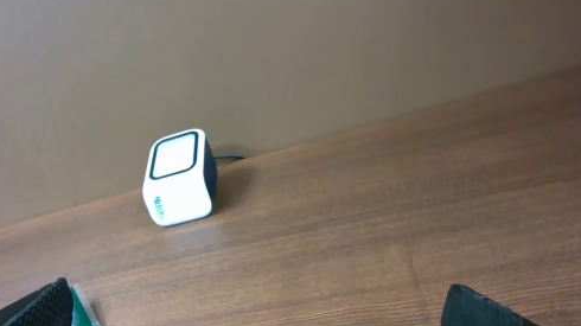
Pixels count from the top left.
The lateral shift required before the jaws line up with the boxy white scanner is 0.10m left.
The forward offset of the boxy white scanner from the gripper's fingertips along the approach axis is 0.38m.
